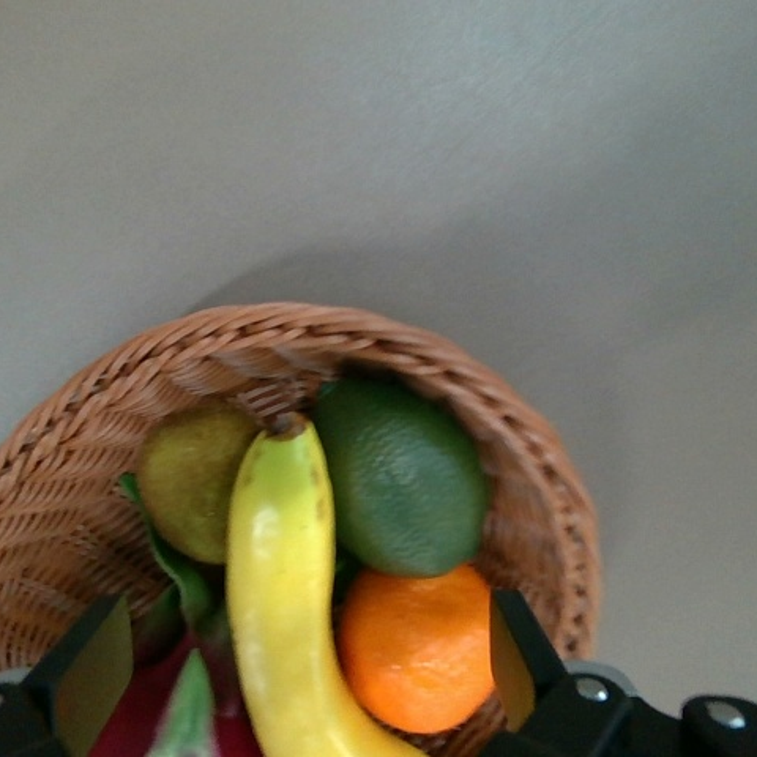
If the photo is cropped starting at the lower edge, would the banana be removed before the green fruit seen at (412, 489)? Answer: Yes.
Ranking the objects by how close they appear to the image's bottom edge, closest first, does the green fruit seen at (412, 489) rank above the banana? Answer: No.
